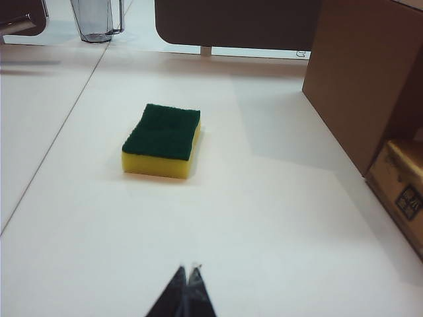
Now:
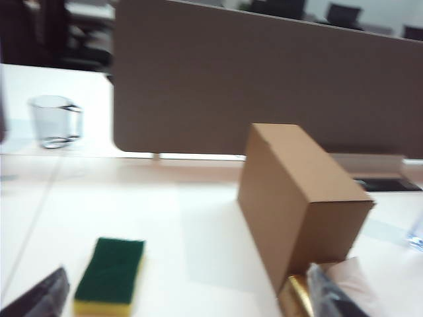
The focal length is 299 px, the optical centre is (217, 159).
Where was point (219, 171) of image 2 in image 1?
[278, 67]
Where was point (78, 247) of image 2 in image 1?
[126, 120]
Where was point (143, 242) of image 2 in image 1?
[198, 111]
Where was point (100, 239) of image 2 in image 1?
[148, 105]
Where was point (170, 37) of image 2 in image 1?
out of view
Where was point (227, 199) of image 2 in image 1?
[290, 91]
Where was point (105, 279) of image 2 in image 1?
[157, 138]
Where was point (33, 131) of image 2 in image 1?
[75, 29]
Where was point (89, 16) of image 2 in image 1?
out of view
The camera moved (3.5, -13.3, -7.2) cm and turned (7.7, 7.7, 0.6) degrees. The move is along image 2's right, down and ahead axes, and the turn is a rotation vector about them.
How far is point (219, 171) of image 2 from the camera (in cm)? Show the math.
In image 1: (278, 67)
Lens distortion: small
Corrected for the turn = (278, 67) rotated by (-7.7, -7.7, -0.6) degrees = (235, 110)
Disparity in y = 110 - 171 = -61 px
Pixels from centre = 110 - 159 = -49 px
Depth = (focal length × move down - pixels from centre × move ahead) / disparity = (299 × (-13.3) - (-49) × (-7.2)) / (-61) = (-3976.7 - 352.8) / (-61) = -4329.5 / (-61) = 71.0 cm
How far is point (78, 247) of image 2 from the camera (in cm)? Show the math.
In image 1: (126, 120)
Lens distortion: small
Corrected for the turn = (126, 120) rotated by (-7.7, -7.7, -0.6) degrees = (81, 161)
Disparity in y = 161 - 247 = -86 px
Pixels from centre = 161 - 159 = 2 px
Depth = (focal length × move down - pixels from centre × move ahead) / disparity = (299 × (-13.3) - 2 × (-7.2)) / (-86) = (-3976.7 - (-14.4)) / (-86) = -3962.3 / (-86) = 46.1 cm
